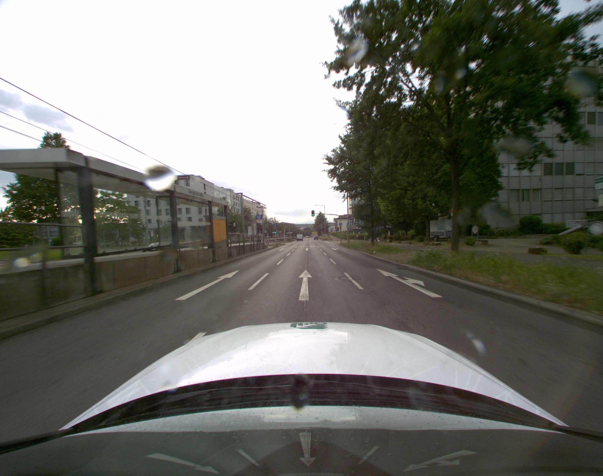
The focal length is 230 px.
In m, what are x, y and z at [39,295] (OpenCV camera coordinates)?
(-5.29, 1.16, 4.48)

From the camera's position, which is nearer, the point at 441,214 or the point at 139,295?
the point at 139,295

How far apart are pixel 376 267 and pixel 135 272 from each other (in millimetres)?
9152

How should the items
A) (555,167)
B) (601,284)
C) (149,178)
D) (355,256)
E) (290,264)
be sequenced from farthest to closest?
(555,167)
(355,256)
(290,264)
(149,178)
(601,284)

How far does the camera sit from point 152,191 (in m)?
9.17

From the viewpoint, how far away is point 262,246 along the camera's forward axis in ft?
87.1

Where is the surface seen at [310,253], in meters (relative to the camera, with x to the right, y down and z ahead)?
(0.39, 1.44, 19.05)

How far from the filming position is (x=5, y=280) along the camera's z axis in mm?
4003

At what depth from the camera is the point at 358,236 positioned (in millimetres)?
65841

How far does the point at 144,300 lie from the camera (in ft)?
18.0

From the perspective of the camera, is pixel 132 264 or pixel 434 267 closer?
pixel 132 264

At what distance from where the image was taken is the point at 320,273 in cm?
903

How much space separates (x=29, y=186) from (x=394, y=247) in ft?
117

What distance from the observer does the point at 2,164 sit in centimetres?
513

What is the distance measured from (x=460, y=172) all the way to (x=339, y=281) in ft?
23.5

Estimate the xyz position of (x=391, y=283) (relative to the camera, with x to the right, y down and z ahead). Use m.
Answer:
(2.67, 1.44, 7.02)

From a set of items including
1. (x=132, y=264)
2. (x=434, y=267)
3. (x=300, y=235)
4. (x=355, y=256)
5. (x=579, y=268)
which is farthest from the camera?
(x=300, y=235)

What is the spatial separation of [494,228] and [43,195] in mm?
49507

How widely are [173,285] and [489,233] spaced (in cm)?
3454

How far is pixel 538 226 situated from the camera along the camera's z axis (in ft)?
82.2

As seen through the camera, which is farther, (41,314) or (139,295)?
(139,295)

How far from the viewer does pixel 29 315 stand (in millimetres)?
4142

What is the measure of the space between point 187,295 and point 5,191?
106ft
